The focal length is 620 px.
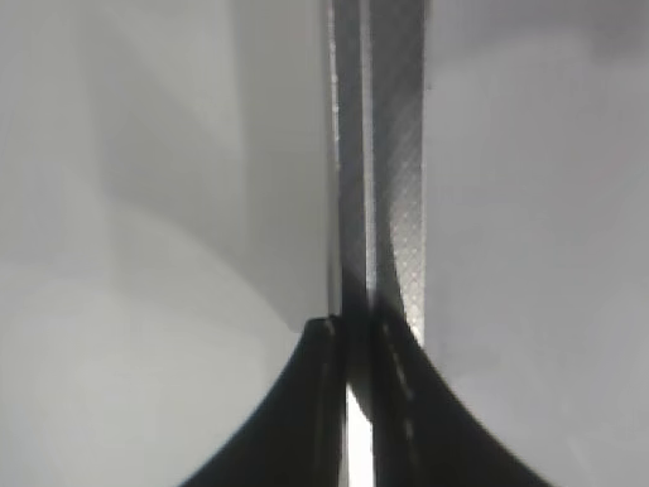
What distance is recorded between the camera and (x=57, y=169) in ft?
0.446

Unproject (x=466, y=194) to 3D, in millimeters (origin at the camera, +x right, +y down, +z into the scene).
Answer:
(31, -11, 135)

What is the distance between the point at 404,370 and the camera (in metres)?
0.096

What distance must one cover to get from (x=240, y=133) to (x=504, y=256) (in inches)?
2.61

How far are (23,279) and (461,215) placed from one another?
0.328ft

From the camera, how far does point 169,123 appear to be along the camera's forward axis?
134 mm

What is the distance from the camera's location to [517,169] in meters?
0.138

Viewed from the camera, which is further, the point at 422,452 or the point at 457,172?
the point at 457,172

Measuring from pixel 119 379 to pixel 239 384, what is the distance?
29 mm

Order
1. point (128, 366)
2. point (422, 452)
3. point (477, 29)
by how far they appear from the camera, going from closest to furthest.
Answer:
point (422, 452) < point (477, 29) < point (128, 366)

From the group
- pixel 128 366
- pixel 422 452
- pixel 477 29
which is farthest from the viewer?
pixel 128 366

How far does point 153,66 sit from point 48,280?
0.056m

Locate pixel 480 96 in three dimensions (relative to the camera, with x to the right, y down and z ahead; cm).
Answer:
(3.3, -3.1, 12.9)

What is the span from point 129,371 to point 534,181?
0.107 metres

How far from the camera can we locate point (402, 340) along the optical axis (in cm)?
10.6

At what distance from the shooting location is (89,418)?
16.2cm

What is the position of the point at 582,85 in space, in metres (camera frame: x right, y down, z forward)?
(0.057, -0.035, 0.133)

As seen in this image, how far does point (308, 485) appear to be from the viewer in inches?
2.74

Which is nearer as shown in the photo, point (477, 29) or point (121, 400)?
point (477, 29)

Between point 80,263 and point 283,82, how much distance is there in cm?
6.3

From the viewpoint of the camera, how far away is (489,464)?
7.3 cm

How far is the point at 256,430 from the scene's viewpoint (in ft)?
0.267
